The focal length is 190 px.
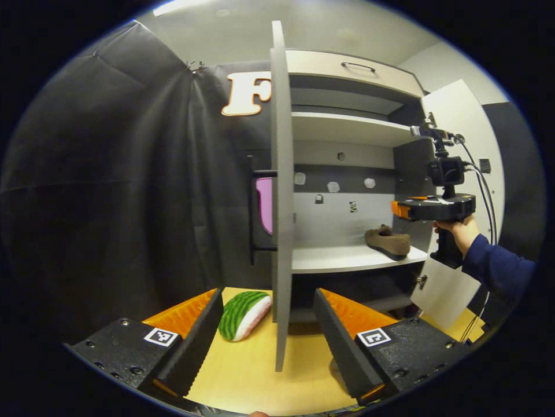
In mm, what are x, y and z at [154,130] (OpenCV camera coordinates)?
(-435, -319, 498)

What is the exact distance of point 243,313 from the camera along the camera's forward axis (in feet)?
1.966

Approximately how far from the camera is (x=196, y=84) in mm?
679

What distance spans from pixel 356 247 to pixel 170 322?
2.046ft

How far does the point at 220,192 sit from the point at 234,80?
0.639 metres

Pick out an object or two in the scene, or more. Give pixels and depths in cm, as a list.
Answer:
- shoe cabinet (350, 127): 45.2 cm

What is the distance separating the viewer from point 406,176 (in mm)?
566

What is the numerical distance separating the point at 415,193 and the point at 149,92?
1.032m

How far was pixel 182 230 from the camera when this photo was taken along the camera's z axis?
697 mm

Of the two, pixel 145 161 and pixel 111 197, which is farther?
pixel 145 161

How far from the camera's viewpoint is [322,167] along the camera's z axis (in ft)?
2.203

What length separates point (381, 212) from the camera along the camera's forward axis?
688 millimetres

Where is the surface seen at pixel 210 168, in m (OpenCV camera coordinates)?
(-0.295, -0.199, 0.758)

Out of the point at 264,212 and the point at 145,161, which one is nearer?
the point at 145,161

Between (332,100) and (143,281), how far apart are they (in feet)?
3.128

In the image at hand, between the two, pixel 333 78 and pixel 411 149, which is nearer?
pixel 333 78

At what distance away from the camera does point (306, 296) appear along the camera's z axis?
56.4 cm

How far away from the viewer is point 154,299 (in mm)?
449
